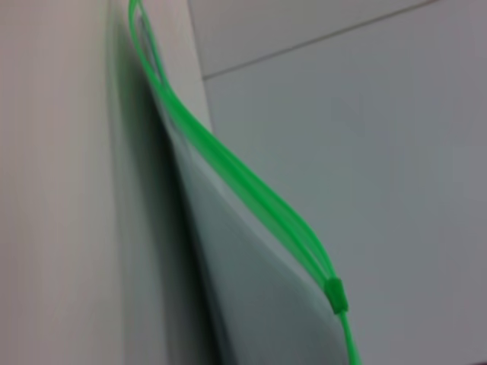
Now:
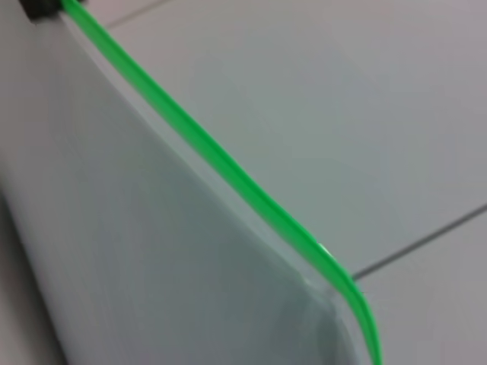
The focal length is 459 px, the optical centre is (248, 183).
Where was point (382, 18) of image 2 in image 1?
out of view
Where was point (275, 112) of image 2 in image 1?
[448, 160]
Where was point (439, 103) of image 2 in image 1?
out of view
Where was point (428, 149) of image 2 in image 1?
out of view
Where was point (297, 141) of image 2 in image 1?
[467, 194]
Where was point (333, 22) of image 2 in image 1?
out of view
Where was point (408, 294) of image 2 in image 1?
out of view
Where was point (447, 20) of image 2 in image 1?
out of view
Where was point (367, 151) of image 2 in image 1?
out of view
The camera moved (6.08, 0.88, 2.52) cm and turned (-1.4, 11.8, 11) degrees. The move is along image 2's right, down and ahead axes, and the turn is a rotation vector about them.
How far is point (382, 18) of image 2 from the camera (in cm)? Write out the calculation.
Same point in image 1: out of view, so can't triangulate
Depth ≈ 46.4 cm
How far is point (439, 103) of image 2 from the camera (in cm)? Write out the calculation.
Same point in image 1: out of view, so can't triangulate
Depth ≈ 42.5 cm
